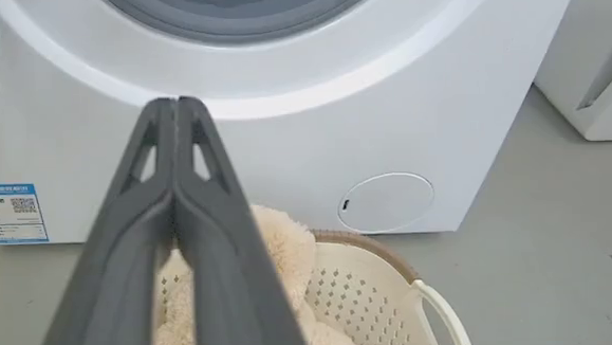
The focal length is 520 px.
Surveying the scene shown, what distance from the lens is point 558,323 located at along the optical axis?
708mm

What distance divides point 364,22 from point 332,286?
10.53 inches

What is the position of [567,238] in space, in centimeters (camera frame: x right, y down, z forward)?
(34.3, 8.4, 80.4)

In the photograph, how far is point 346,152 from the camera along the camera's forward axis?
595 mm

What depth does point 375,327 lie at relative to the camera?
55.7 cm

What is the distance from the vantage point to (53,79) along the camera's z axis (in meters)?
0.446

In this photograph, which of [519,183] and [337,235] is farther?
[519,183]

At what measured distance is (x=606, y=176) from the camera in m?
0.902

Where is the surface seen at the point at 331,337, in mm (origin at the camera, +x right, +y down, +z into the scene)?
(18, 146, 508)

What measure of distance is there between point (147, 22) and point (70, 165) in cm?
19.1

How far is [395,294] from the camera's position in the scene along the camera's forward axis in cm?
54.0

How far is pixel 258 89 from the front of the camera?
525mm

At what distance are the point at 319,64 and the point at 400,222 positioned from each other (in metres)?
0.269

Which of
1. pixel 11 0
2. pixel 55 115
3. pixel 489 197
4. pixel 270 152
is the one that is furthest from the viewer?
pixel 489 197

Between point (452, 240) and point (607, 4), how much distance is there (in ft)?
1.422

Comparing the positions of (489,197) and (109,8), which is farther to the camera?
(489,197)

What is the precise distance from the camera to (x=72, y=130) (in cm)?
49.5

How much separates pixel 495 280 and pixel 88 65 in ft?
1.850

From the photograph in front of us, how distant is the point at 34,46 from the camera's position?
0.419 metres

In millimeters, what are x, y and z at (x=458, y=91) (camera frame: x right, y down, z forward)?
(150, -83, 561)

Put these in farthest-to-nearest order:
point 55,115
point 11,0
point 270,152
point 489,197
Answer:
point 489,197 > point 270,152 > point 55,115 > point 11,0

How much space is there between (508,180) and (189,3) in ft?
1.961

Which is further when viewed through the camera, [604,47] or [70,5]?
[604,47]
